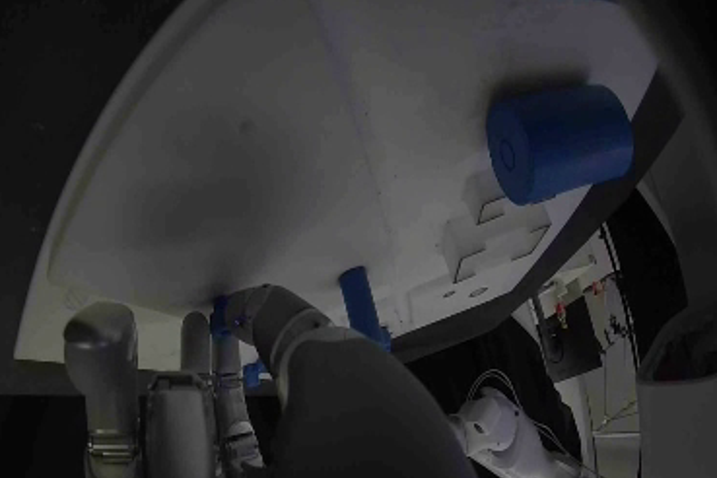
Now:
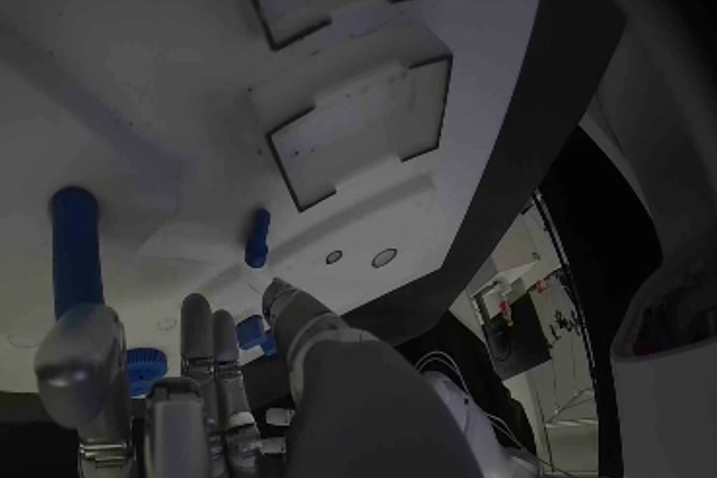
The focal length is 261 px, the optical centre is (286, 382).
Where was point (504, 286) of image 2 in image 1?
[560, 287]
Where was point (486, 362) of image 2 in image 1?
[539, 364]
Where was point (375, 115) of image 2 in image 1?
[506, 243]
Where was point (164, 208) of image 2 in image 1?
[390, 274]
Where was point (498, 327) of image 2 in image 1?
[552, 328]
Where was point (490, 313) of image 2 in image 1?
[545, 313]
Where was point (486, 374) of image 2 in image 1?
[539, 376]
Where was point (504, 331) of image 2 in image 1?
[558, 333]
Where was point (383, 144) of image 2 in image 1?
[505, 252]
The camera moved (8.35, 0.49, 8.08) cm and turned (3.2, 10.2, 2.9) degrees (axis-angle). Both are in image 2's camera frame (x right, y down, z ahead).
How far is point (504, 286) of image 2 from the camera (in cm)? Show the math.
Match in image 1: (560, 287)
Lens distortion: too large to triangulate
Estimated depth ≈ 137.7 cm
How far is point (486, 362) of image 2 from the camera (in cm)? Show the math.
Match in image 1: (539, 364)
Lens distortion: too large to triangulate
Estimated depth ≈ 131.3 cm
